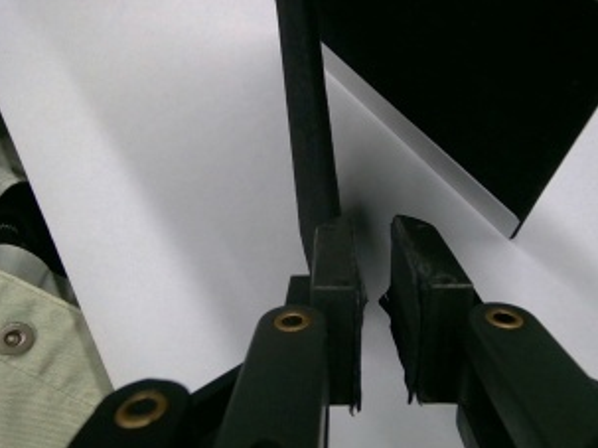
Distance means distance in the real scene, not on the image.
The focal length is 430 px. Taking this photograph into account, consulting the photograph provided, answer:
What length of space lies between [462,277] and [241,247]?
0.130m

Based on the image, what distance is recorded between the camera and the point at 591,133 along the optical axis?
0.192 m

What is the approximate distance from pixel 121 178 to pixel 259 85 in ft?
0.273

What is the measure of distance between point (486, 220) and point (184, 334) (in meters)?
0.137

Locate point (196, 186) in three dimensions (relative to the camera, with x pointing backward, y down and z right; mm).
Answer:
(-208, -18, -48)

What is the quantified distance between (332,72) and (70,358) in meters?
0.203

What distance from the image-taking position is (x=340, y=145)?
20.6cm

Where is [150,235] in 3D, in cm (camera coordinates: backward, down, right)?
(-20.1, 0.5, -6.6)

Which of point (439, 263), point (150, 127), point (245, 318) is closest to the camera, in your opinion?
point (439, 263)

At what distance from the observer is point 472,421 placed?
68 millimetres

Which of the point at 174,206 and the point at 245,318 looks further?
the point at 174,206

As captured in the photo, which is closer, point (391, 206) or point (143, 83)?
point (391, 206)

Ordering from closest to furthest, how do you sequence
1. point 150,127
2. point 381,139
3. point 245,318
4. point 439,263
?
1. point 439,263
2. point 245,318
3. point 381,139
4. point 150,127

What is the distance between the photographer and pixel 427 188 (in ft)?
0.626

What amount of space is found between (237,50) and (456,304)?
0.680ft

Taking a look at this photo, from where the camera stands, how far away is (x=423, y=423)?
156 millimetres

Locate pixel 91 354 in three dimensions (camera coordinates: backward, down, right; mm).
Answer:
(-242, 70, -111)

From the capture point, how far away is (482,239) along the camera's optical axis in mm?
179

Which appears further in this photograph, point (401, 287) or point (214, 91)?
point (214, 91)

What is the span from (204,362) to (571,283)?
0.153m

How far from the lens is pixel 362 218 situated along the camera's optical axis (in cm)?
19.0

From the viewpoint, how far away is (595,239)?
0.173 metres

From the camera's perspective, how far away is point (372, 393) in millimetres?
163
